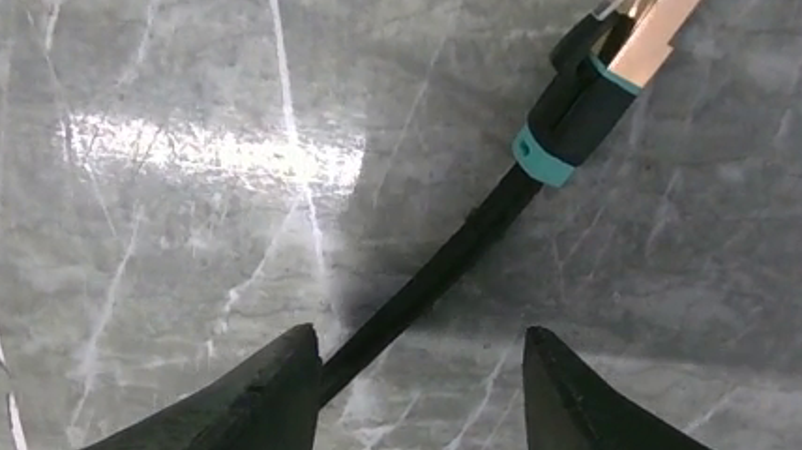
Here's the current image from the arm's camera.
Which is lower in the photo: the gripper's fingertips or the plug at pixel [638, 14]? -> the gripper's fingertips
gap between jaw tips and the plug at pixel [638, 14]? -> roughly 7.5 cm
